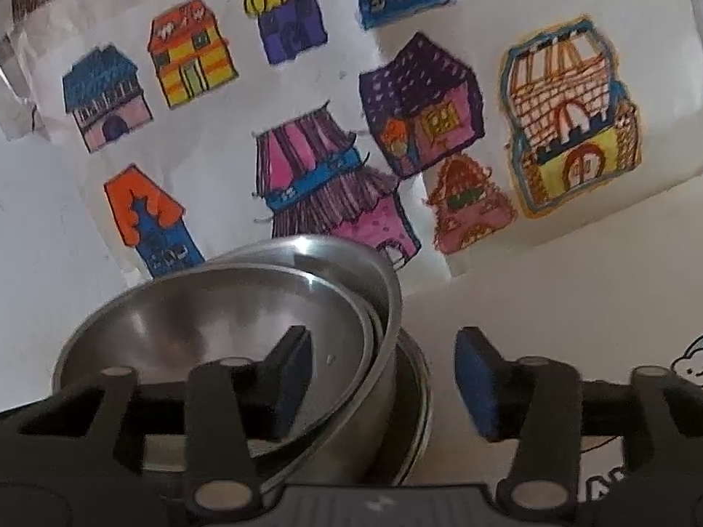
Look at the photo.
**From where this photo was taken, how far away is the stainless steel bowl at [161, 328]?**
approximately 196 mm

